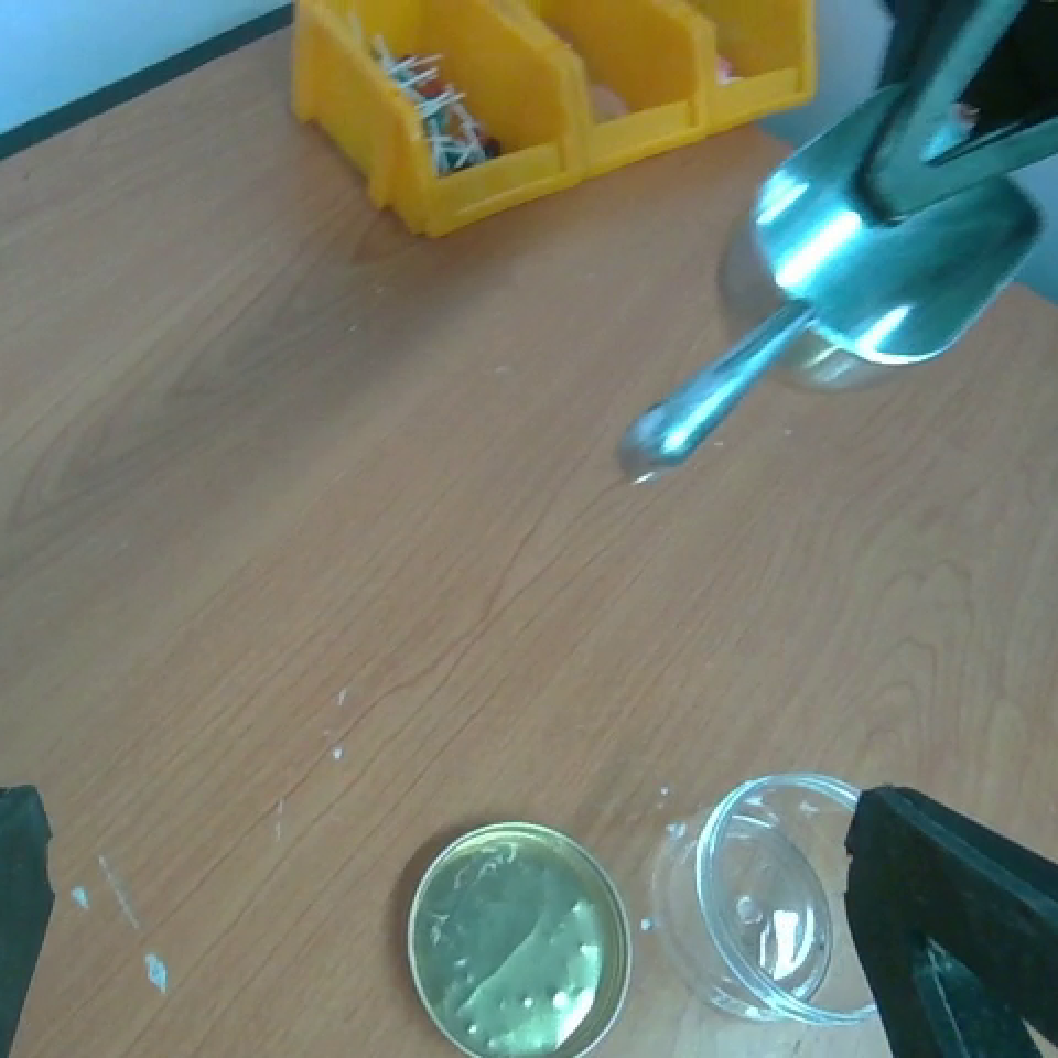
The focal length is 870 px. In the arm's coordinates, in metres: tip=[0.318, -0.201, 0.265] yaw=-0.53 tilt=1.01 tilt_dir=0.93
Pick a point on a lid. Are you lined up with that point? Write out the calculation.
Lid: at (521, 931)
Spot straight below the gripper: (321, 1005)
Gap right in the image ~ 0.074 m
Gap up in the image ~ 0.026 m
Image right, in the arm's axes = (cos(yaw), sin(yaw)) = (cos(-0.53), sin(-0.53)) = (0.863, -0.506)
Image up, in the arm's axes = (-sin(yaw), cos(yaw)) = (0.506, 0.863)
Move = gap right * image right + gap up * image up = 0.074 * (0.863, -0.506) + 0.026 * (0.506, 0.863) = (0.077, -0.015) m
Goal = tip + move = (0.318, -0.201) + (0.077, -0.015) = (0.395, -0.216) m
Length of the move = sqrt(0.077**2 + (-0.015)**2) = 0.078 m
Lined up (within 0.02 m)? 0.078 >= 0.02, so no
